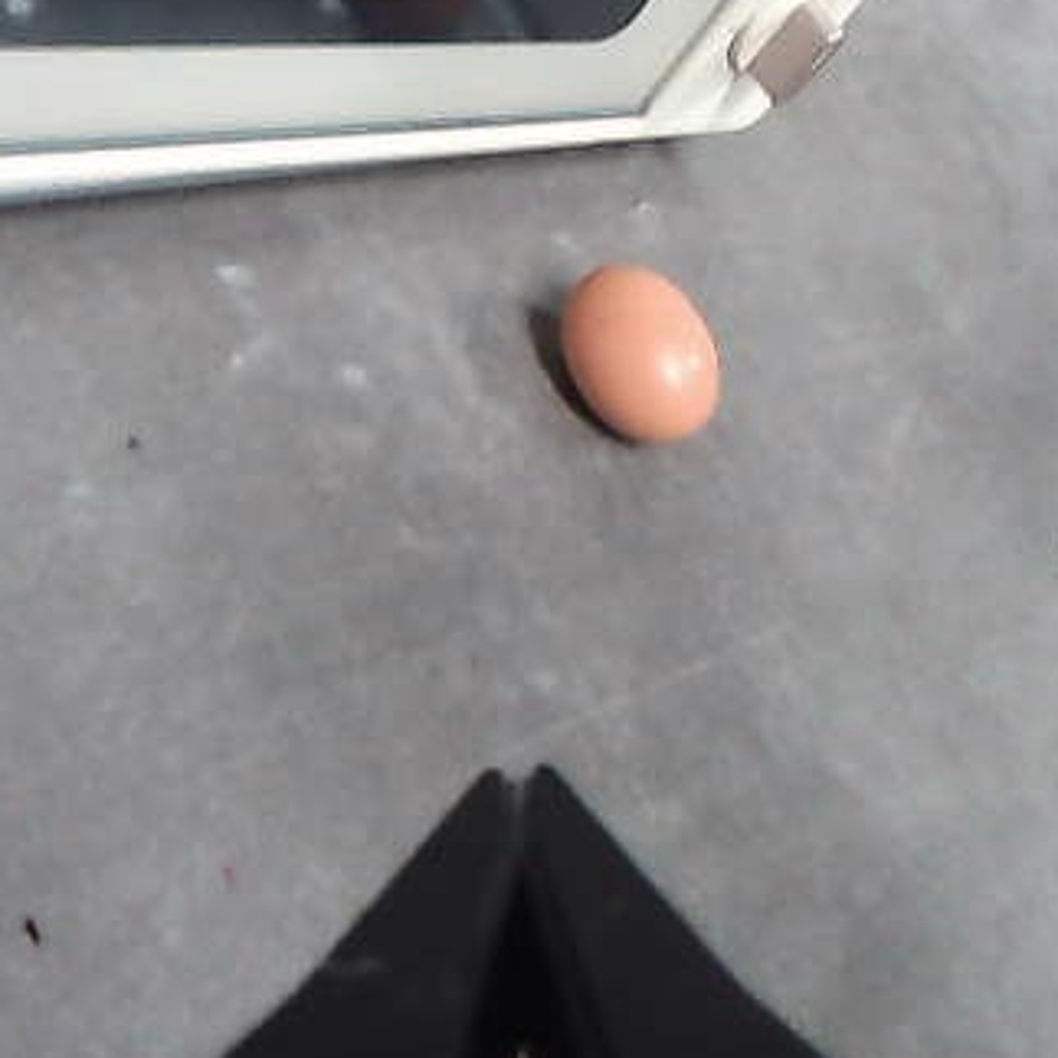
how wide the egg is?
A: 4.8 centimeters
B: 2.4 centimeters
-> A
